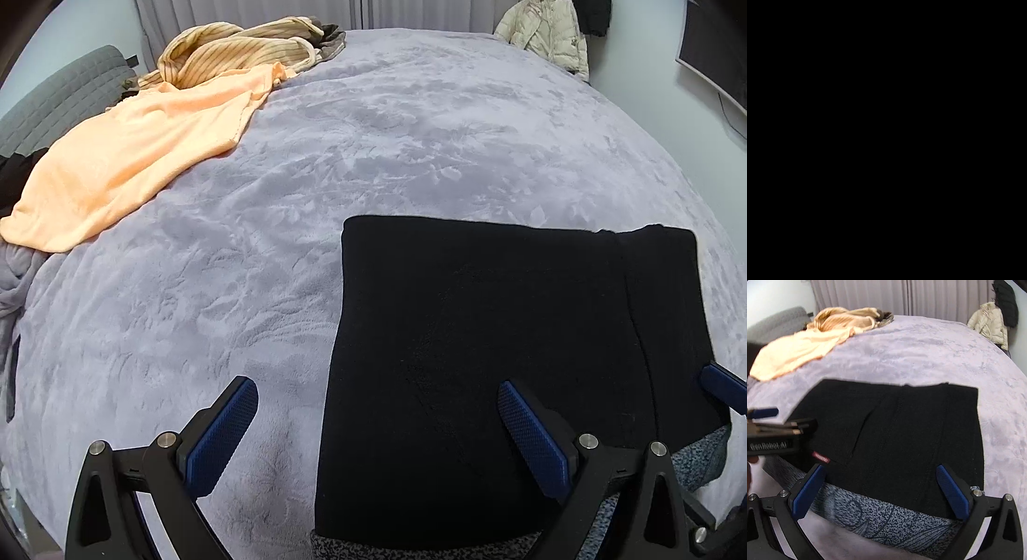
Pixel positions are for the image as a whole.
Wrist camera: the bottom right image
Input: which of the spot at (828, 402) and the speckled grey cloth at pixel (883, 519) does the camera see from farther away
Return JSON.
Output: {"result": "spot at (828, 402)"}
Input: Which has the lower depth value, the spot at (890, 431) or the spot at (977, 384)? Return JSON.
Output: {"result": "spot at (890, 431)"}
Input: In three-dimensional space, how far apart are the speckled grey cloth at pixel (883, 519) and the spot at (907, 412)? In mm, please. Roughly is fine. Return JSON.
Output: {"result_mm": 115}
